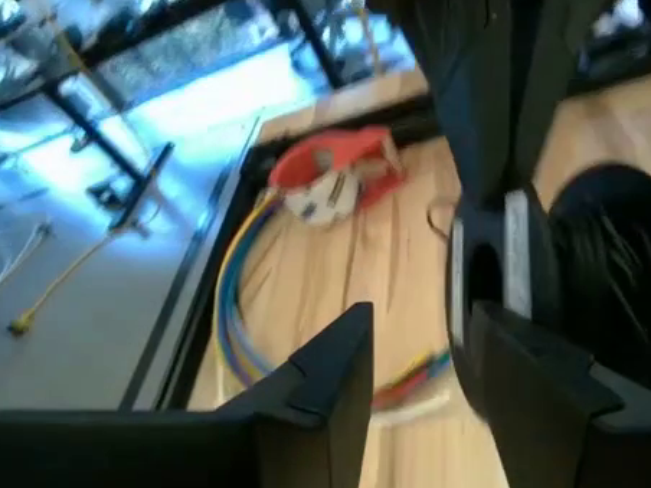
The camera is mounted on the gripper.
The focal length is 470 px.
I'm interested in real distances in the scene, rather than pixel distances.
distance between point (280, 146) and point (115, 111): 126.5 inches
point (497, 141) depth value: 4.2 inches
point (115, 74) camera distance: 133.0 inches
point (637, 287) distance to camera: 4.1 inches
